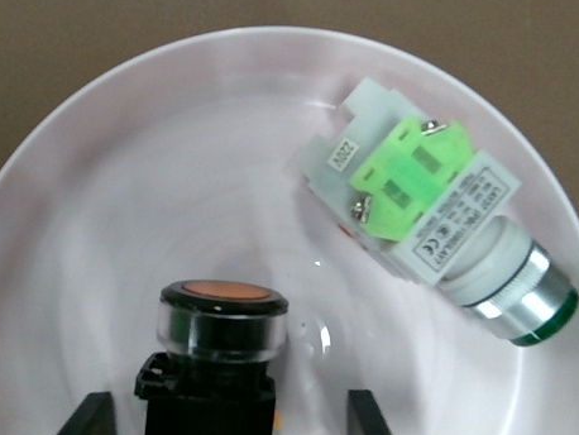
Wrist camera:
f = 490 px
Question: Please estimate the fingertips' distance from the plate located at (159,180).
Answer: About 7.9 centimeters.

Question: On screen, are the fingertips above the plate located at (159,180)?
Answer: No.

